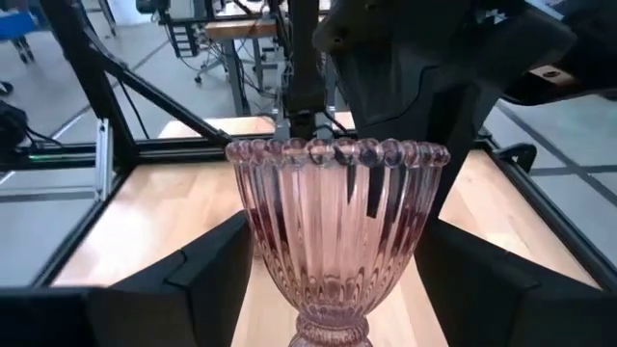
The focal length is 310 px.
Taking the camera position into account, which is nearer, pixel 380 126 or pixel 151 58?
pixel 380 126

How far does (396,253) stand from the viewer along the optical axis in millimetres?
86

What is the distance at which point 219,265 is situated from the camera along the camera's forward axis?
0.073 metres

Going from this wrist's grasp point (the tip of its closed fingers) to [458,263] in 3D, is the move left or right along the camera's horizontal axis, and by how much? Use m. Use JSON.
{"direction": "right", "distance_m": 0.027}

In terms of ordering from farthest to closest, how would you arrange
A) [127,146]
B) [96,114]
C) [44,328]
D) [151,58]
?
[151,58] → [127,146] → [96,114] → [44,328]

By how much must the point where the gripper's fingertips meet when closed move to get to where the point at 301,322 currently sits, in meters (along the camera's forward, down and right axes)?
(-0.018, 0.026, -0.012)

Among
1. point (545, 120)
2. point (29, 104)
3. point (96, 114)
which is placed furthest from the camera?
point (29, 104)

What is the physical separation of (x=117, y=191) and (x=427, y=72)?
0.625 metres

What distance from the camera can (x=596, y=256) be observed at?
39.5cm

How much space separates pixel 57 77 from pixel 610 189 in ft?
16.827

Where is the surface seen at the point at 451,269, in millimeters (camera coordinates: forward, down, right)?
(81, 26, 38)

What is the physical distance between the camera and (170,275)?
6.3 cm

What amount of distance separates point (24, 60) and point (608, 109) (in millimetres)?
6173

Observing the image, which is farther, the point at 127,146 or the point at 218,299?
the point at 127,146

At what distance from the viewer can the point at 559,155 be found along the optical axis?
1986 millimetres

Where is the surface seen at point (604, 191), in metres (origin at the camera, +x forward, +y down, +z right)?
(1.704, 0.110, 1.635)

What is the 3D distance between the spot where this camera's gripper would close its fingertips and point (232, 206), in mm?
444

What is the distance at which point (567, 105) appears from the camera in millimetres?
2495

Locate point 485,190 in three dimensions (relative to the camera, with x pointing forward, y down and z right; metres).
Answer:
(0.524, 0.032, 0.300)

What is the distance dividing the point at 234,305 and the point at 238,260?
0.012 metres

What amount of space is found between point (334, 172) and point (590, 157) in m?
2.586

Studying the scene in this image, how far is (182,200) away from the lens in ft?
1.803

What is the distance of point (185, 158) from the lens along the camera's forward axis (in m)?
0.640

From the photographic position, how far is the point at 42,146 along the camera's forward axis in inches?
26.86

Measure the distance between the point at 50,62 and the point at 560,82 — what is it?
541.0cm

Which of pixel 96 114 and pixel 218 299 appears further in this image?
pixel 96 114

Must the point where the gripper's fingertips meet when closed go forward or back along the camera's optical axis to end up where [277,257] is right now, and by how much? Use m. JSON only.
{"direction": "back", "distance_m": 0.022}
